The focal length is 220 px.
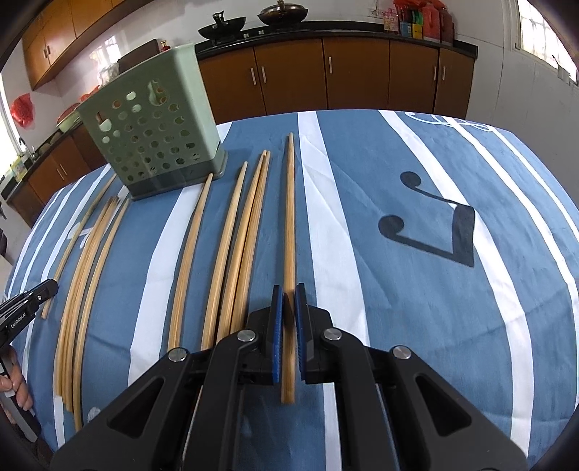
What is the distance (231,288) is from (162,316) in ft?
0.187

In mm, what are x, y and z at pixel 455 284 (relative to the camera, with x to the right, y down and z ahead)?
(113, 34, 118)

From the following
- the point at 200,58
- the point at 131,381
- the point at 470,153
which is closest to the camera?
the point at 131,381

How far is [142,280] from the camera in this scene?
15.3cm

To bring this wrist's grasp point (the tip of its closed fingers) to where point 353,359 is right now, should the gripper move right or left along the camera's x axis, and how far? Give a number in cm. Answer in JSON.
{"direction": "right", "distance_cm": 1.9}

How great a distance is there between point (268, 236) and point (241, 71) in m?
1.255

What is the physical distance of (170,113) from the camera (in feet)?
0.519

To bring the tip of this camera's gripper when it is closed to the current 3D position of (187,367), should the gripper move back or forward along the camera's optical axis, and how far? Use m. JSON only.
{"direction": "back", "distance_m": 0.073}

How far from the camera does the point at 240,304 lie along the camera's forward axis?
0.423 feet

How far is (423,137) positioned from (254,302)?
11.29 inches

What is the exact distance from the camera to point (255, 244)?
16.1 centimetres

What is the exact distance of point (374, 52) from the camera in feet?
2.962

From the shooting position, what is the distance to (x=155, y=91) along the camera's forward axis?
0.136 metres

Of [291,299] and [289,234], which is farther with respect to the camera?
[289,234]

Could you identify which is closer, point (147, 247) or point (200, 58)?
point (147, 247)

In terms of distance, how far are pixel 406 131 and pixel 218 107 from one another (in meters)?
1.240

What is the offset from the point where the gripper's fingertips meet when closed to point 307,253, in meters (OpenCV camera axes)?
(0.011, -0.024, 0.022)

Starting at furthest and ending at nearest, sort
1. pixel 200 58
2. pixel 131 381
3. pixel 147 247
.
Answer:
pixel 200 58 > pixel 147 247 > pixel 131 381

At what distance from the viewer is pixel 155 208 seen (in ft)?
0.687

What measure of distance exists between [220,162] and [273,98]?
117.0 cm

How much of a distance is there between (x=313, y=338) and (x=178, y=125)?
0.201m

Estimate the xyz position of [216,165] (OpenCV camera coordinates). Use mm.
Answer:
(-75, -72, 216)

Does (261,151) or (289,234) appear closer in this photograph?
(289,234)

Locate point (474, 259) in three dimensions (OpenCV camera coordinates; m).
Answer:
(0.141, 0.019, 0.126)

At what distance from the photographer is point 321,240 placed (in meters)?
0.157

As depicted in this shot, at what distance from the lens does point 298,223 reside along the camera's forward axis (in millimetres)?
169

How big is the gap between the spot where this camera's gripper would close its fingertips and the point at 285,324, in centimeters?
1.7
